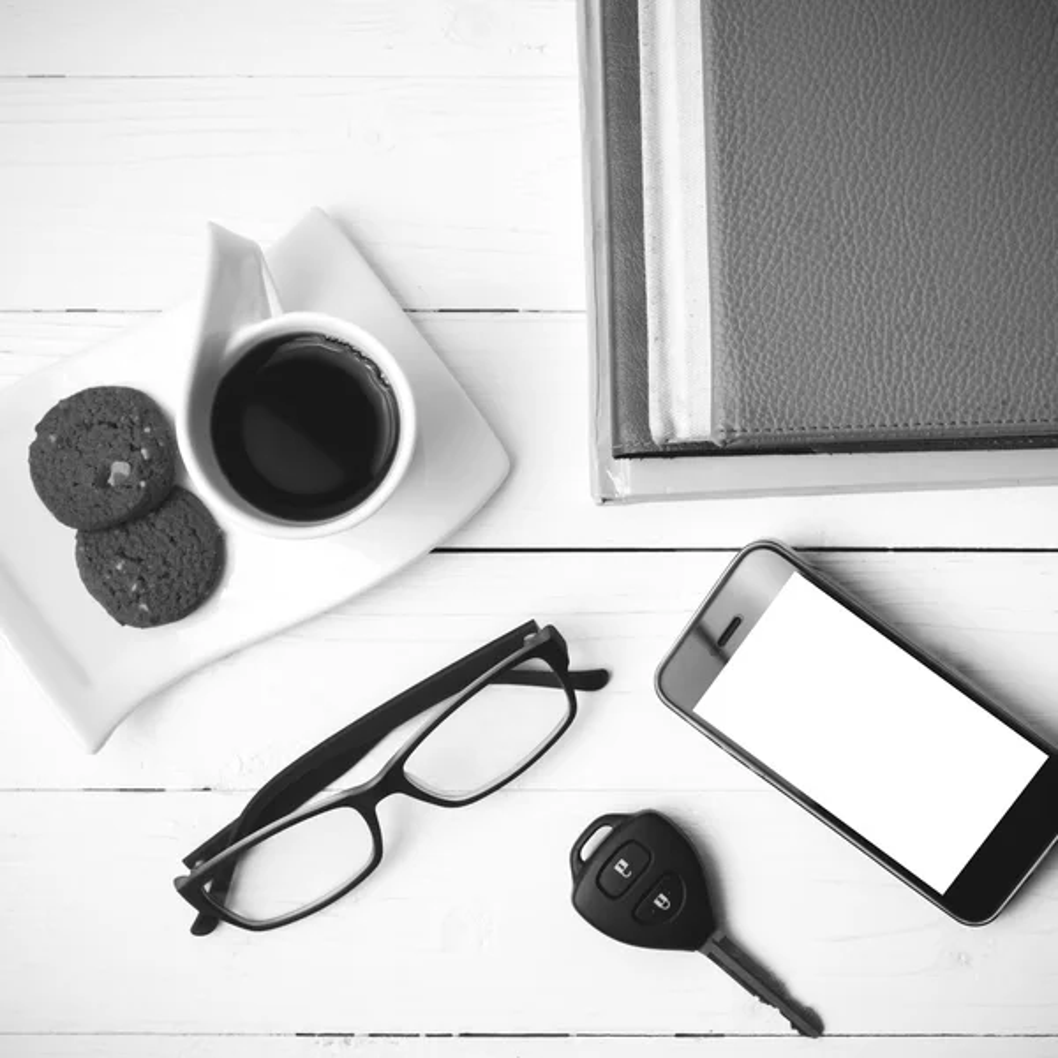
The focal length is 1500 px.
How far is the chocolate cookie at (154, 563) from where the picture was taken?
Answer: 40.8 cm
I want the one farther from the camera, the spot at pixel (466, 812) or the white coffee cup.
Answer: the spot at pixel (466, 812)
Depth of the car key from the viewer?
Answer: 43.9 cm
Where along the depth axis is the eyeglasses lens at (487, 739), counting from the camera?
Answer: 45.1 cm
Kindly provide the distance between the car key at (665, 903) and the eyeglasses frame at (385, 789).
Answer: 8.9 cm
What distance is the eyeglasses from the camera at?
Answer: 45.2 cm
